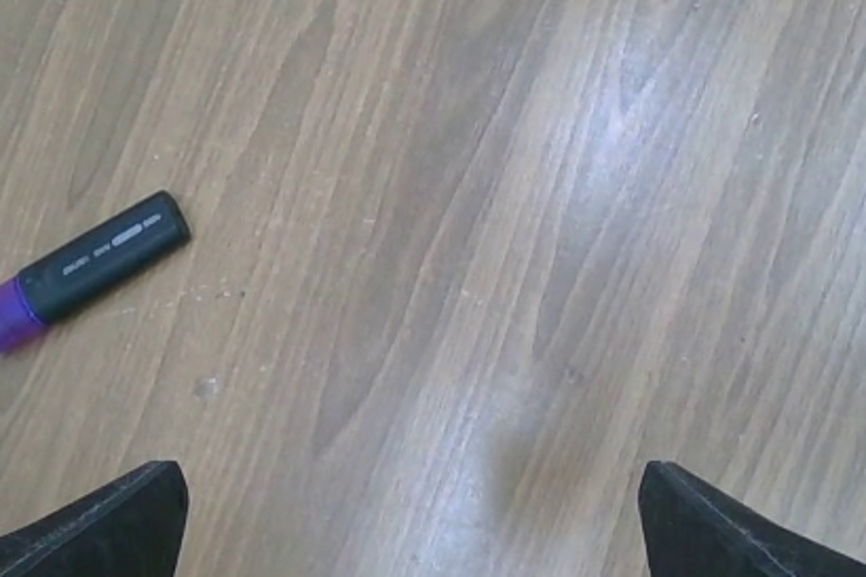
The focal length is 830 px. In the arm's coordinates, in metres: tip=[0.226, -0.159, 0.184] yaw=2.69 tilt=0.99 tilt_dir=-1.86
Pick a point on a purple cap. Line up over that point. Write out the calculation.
Purple cap: at (1, 324)
Where the gripper would land: (535, 469)
Error right in the picture ≈ -0.223 m
Error up in the picture ≈ 0.059 m
Picture right, in the arm's axes = (cos(yaw), sin(yaw)) = (cos(2.69), sin(2.69)) = (-0.900, 0.436)
Picture up, in the arm's axes = (-sin(yaw), cos(yaw)) = (-0.436, -0.900)
Move = error right × picture right + error up × picture up = -0.223 × (-0.900, 0.436) + 0.059 × (-0.436, -0.900) = (0.175, -0.150) m
Target = tip + move = (0.226, -0.159) + (0.175, -0.150) = (0.401, -0.309) m
Length of the move = √(0.175² + (-0.150)²) = 0.230 m
Lined up before moving (within 0.02 m)? 0.230 ≥ 0.02, so no
